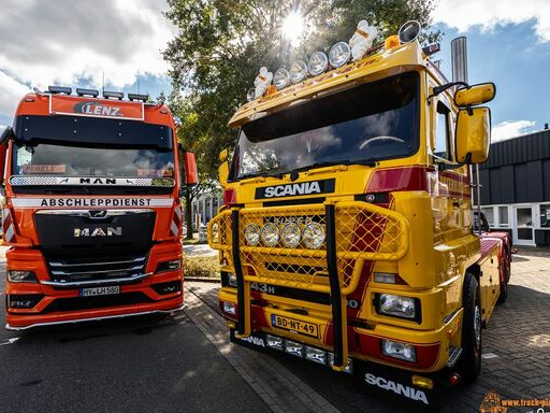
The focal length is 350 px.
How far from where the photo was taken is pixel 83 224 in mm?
4704

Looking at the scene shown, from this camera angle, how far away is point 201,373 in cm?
377

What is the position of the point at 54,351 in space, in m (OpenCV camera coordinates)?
(-2.89, 1.89, 4.40)

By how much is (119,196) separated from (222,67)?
8.52 m

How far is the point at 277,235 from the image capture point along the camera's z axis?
3142 millimetres

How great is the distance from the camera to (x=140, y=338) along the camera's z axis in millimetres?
4890

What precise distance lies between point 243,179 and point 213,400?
2192 millimetres

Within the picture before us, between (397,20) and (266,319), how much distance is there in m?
11.7

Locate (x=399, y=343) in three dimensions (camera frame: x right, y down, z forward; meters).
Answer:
(0.88, 0.98, 2.57)

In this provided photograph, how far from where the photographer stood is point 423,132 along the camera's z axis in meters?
2.82

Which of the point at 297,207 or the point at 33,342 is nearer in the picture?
the point at 297,207

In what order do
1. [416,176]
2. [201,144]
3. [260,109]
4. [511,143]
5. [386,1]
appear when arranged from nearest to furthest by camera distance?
[416,176], [260,109], [386,1], [201,144], [511,143]

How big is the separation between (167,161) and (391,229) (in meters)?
3.99

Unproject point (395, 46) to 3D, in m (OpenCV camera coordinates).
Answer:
(1.06, -1.42, 3.23)

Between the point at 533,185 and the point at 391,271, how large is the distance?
17.9 meters

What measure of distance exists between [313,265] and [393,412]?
1.40 metres

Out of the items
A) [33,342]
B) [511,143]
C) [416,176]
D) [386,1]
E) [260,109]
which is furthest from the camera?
[511,143]

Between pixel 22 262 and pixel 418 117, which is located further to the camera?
pixel 22 262

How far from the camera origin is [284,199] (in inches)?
126

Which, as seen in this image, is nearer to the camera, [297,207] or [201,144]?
[297,207]

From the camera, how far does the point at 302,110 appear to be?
3.53 m

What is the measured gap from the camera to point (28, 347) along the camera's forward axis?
14.8 feet

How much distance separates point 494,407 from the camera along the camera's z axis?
313 centimetres
